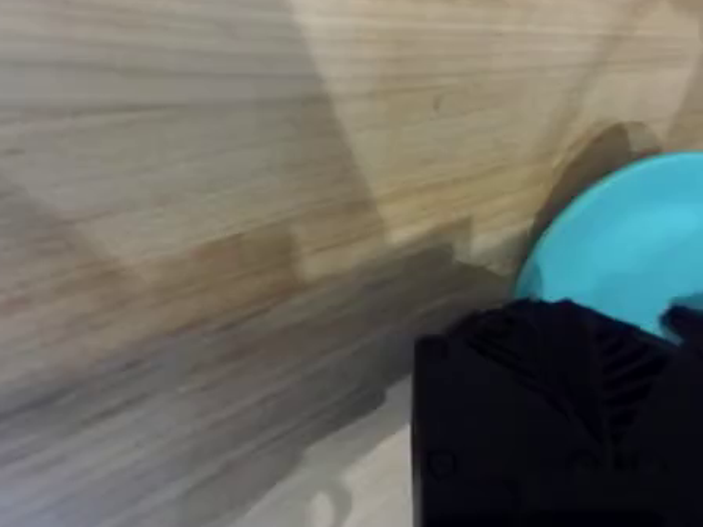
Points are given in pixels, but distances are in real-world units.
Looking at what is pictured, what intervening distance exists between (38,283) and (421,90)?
9.1 centimetres

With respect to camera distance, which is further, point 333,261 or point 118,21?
point 333,261

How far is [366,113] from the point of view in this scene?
13.1cm

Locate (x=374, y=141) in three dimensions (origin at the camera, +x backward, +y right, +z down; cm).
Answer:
(-13.6, 0.6, -2.9)

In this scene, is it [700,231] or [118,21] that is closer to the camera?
[118,21]

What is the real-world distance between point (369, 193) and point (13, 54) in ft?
0.251

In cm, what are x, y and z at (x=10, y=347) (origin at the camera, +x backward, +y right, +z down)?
(-10.4, -5.9, 1.5)

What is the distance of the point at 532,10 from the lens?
0.152 metres

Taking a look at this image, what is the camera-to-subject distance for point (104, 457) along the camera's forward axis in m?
0.124

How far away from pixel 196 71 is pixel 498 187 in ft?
0.324

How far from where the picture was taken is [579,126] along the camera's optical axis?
187mm

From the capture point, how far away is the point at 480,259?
7.12 inches

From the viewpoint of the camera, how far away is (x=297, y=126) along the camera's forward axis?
12.2 centimetres

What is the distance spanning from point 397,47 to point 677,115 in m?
0.159

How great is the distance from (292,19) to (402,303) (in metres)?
0.083

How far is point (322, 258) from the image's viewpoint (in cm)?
13.9

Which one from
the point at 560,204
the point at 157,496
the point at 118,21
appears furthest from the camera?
the point at 560,204

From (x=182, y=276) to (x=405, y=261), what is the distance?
2.49 inches

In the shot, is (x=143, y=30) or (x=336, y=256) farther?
(x=336, y=256)

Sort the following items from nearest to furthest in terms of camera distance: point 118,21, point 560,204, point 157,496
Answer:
point 118,21
point 157,496
point 560,204

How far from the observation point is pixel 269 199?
0.408 ft

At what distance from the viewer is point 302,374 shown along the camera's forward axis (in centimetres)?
15.1

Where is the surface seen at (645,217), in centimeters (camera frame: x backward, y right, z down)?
(-18.6, 9.9, -1.6)
